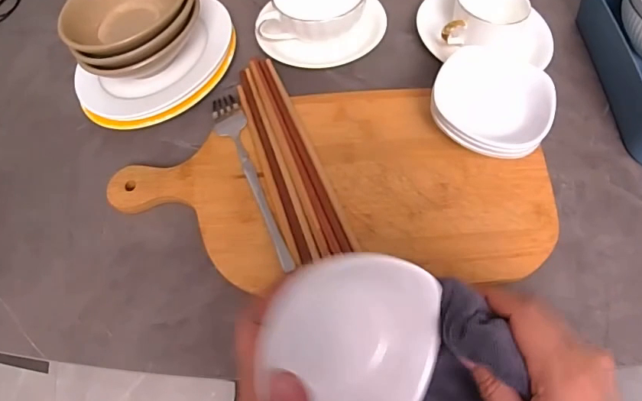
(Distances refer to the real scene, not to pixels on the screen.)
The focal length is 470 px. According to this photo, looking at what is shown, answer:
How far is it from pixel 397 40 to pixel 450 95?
13.5 cm

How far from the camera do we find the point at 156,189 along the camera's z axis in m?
0.398

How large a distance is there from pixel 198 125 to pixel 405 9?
24.9 centimetres

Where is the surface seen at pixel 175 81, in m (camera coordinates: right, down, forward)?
(-0.145, -0.120, 0.445)

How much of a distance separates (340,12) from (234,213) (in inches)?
8.20

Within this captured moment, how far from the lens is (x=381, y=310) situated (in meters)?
0.222

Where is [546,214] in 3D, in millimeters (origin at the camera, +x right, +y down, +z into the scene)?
(185, 10, 357)

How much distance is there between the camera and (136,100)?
442mm

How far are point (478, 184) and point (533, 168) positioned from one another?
0.180 ft

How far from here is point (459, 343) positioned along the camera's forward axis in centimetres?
22.0

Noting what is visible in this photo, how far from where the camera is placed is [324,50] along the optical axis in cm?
44.9

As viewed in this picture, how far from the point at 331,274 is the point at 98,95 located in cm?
36.4

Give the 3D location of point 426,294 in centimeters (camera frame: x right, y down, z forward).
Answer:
(5.5, 4.9, 23.6)

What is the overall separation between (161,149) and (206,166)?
6.5 centimetres

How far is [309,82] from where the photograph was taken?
1.453ft

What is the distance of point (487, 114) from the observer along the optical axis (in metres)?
0.352

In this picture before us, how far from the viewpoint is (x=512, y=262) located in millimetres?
343

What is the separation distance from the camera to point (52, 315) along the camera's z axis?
36.9cm
